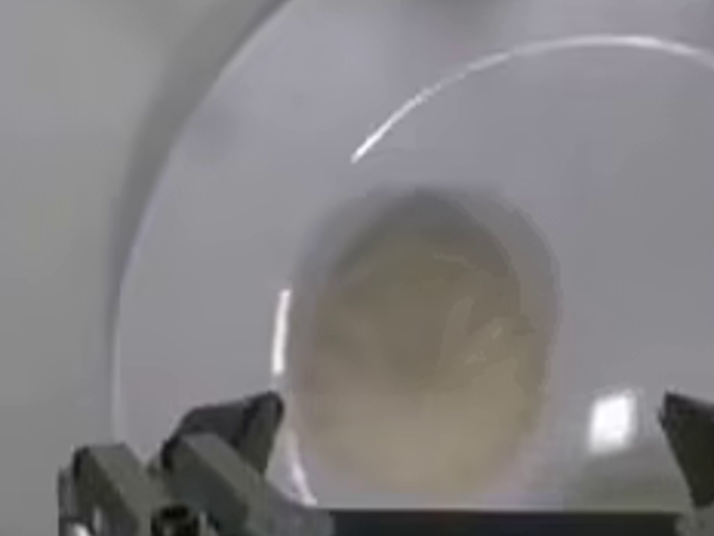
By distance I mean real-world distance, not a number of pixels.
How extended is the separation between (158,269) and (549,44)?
146 millimetres

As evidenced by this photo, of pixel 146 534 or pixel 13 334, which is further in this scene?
pixel 13 334

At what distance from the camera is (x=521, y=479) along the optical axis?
0.344m

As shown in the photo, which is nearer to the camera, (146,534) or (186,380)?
(146,534)

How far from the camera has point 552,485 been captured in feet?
1.129

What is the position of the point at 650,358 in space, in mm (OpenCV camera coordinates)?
(100, 30, 338)

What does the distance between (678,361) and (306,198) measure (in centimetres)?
13.7

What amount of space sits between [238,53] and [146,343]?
98 millimetres

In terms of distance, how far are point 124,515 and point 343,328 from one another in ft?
0.601

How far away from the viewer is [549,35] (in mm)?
322

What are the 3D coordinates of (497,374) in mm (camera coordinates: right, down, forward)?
(47, 35, 339)

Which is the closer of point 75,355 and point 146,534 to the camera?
point 146,534

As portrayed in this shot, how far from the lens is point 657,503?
34.4 centimetres

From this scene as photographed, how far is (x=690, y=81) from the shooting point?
1.067ft

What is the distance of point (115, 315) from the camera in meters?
0.340

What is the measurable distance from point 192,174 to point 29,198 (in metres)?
0.056

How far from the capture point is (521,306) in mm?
336

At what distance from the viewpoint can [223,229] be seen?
1.082ft

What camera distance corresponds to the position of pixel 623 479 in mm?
343

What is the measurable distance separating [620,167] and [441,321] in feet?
0.258

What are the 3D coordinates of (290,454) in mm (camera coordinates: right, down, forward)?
(-21, 61, 342)
